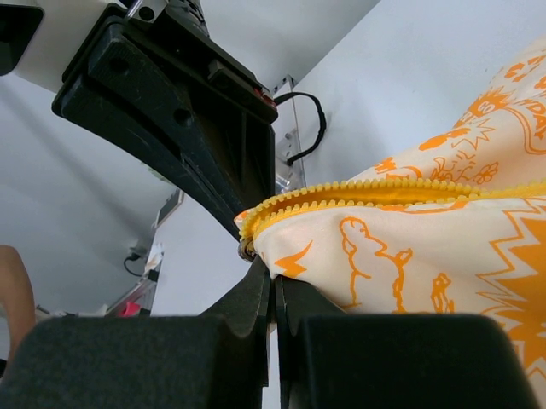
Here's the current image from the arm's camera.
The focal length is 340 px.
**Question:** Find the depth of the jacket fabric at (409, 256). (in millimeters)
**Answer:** 101mm

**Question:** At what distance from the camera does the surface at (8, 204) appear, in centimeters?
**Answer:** 106.6cm

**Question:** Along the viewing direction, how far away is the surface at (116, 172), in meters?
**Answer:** 1.013m

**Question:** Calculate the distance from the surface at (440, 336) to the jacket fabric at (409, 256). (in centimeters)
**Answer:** 7.3cm

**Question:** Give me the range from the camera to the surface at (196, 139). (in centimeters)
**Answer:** 15.8cm

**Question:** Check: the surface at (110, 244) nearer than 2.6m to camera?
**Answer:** yes

